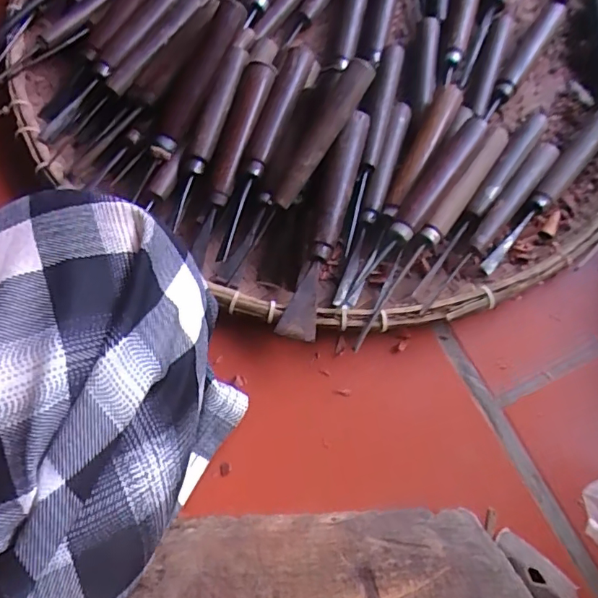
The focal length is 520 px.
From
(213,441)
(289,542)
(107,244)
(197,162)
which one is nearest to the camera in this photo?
(107,244)

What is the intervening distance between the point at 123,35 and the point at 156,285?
26.2 cm

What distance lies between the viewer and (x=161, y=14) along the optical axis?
0.41 meters

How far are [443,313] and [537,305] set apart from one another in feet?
0.26

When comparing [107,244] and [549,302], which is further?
[549,302]

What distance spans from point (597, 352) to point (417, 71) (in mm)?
259

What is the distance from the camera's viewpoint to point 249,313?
1.156ft

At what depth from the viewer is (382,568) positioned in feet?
0.87

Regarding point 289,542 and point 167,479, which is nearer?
point 167,479

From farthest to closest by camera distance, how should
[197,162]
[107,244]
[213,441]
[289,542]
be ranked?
[197,162], [213,441], [289,542], [107,244]

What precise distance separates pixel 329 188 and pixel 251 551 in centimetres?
23.4

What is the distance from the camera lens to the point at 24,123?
0.39 m

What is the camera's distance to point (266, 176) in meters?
0.37

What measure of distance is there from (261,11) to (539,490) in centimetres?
42.2

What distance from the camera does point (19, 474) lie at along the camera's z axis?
0.673ft

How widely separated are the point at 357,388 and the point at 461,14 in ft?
1.07

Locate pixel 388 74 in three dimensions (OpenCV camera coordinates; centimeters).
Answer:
(6.8, -17.2, 39.6)

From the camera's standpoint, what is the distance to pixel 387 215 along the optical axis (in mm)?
377

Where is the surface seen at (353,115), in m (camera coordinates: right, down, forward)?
(0.038, -0.128, 0.362)

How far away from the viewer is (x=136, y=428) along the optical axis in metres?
0.24

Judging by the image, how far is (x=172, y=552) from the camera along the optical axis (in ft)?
0.92

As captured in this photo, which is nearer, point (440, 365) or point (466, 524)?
point (466, 524)

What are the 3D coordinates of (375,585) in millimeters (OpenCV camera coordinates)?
(38, 140, 254)
